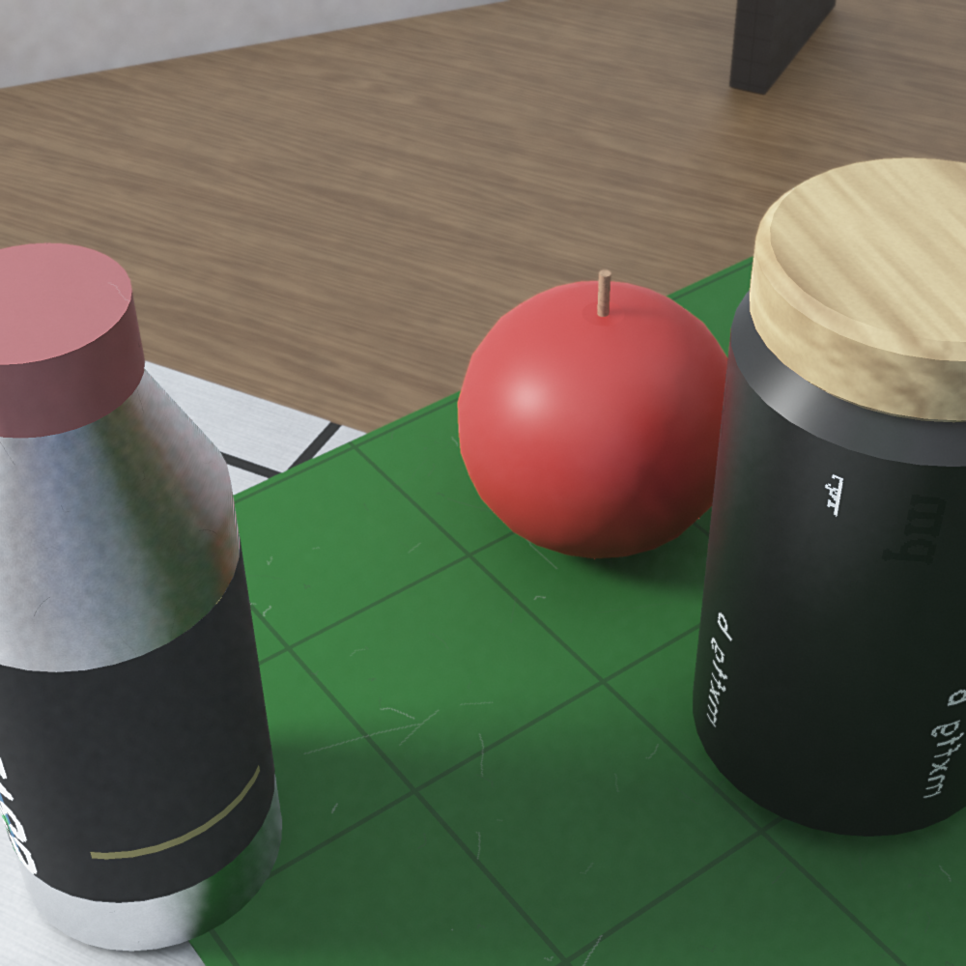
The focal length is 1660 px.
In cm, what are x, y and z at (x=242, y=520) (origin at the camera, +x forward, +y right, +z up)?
(38.8, -5.6, -0.9)

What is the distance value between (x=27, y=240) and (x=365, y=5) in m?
0.750

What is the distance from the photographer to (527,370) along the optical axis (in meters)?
0.345

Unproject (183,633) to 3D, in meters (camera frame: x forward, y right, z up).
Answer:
(0.258, -0.047, -0.023)

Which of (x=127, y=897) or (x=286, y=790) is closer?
(x=127, y=897)

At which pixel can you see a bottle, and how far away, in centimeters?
(120,627), 24.9 centimeters

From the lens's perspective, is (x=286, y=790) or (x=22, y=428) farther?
(x=286, y=790)

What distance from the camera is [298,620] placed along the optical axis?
0.364 meters

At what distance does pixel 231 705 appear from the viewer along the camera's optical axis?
0.278m

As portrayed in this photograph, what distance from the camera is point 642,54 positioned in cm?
258.9

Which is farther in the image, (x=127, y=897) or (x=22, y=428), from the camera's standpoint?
(x=127, y=897)

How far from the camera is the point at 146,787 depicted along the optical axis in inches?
10.76

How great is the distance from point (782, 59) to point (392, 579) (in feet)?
7.499

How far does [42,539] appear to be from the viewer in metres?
0.241

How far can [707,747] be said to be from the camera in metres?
0.325

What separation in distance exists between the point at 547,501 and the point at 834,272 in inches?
4.21

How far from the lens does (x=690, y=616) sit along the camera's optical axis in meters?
0.363

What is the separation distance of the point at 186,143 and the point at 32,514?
2.247 meters
